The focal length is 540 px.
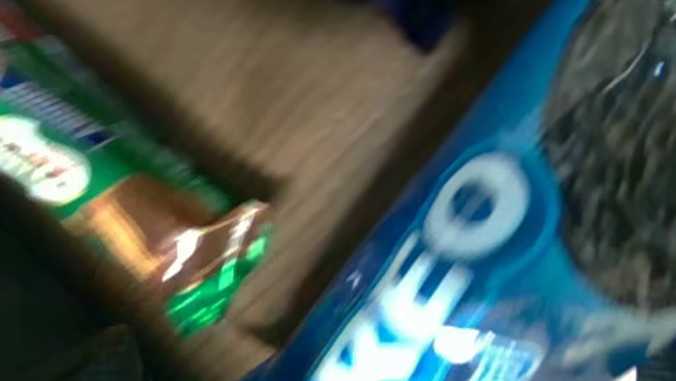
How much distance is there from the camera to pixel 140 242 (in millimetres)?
123

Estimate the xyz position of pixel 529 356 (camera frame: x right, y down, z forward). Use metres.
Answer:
(0.027, 0.023, 0.073)

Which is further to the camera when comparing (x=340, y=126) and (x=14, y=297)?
(x=14, y=297)

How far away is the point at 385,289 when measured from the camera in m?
0.08

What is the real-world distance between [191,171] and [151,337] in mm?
69

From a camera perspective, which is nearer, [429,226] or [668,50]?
[668,50]

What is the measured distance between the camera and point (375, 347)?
86mm

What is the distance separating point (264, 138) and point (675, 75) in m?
0.09

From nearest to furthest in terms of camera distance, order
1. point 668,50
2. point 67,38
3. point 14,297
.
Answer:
point 668,50 → point 67,38 → point 14,297

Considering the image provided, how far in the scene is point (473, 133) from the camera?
0.07 m

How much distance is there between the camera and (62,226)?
169mm

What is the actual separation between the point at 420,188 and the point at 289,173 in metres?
0.05

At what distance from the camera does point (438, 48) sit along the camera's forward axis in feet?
0.33

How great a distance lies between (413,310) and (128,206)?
7.1 centimetres

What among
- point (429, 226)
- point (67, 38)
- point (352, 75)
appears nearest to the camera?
point (429, 226)

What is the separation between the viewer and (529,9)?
0.09 meters

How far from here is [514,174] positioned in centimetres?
6.3

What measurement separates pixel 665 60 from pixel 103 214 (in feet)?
0.37

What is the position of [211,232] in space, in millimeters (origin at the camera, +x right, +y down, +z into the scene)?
(-28, 9, 121)

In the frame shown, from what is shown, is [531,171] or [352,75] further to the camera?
[352,75]

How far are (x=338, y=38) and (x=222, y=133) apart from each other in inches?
1.53

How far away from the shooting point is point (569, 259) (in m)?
0.06

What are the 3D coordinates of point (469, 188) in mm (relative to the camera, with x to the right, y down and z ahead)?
(17, 0, 69)
